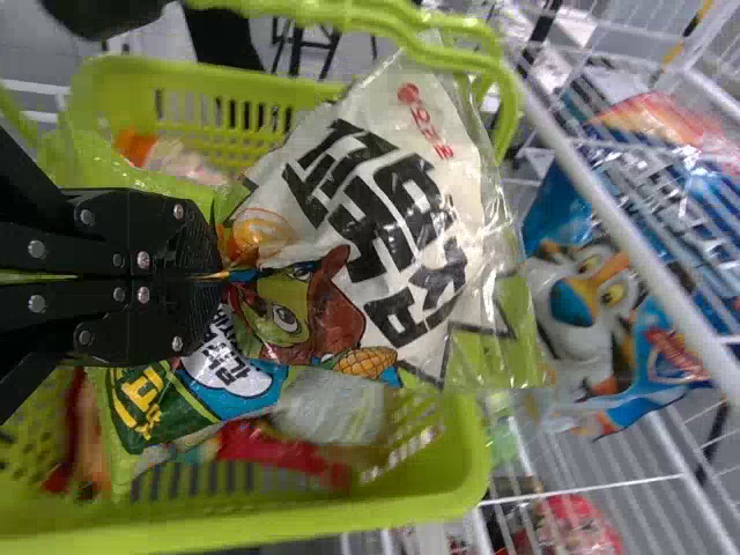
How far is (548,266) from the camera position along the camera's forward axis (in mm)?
463

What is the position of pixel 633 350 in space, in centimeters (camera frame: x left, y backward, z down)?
(-22.1, -38.8, 6.6)

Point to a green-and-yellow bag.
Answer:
[155,405]

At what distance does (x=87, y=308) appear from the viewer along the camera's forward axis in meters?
0.11

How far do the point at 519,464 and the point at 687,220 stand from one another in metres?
0.47

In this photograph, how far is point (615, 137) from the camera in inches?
16.88

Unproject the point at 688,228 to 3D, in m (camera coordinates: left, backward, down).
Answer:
(-0.258, -0.371, -0.038)

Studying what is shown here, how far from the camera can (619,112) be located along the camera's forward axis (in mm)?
446

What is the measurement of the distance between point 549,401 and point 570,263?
0.14m

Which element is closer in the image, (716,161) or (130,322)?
(130,322)

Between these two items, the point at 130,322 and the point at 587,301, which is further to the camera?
the point at 587,301

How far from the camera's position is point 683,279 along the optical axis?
36.3 centimetres

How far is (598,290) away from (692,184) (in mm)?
118

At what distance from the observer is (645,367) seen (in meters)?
0.38

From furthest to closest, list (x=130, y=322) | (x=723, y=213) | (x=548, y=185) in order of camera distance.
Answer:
(x=548, y=185) → (x=723, y=213) → (x=130, y=322)

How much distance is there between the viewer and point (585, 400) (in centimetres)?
42.7

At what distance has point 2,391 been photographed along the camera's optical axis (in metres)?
0.09

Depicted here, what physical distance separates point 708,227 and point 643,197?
0.181 ft
